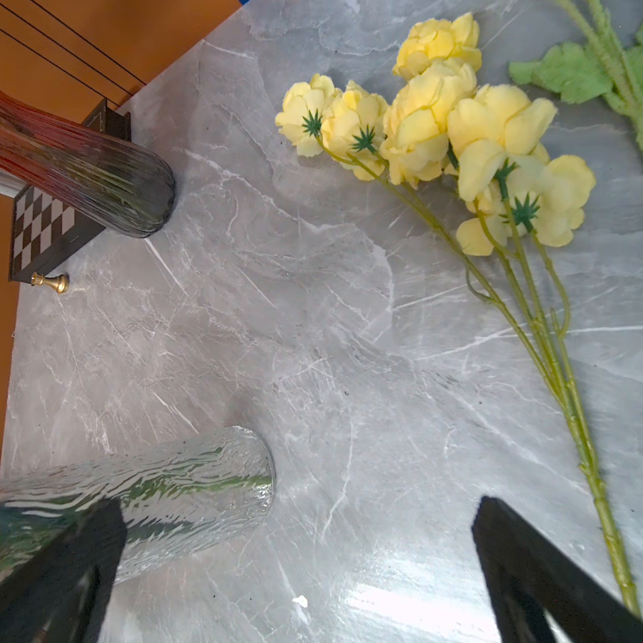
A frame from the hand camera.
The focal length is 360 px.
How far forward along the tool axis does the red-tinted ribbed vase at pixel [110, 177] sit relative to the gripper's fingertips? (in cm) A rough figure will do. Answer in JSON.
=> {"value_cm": 36}
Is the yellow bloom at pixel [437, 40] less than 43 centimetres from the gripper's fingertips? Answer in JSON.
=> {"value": true}
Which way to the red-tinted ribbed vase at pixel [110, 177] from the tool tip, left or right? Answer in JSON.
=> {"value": "left"}
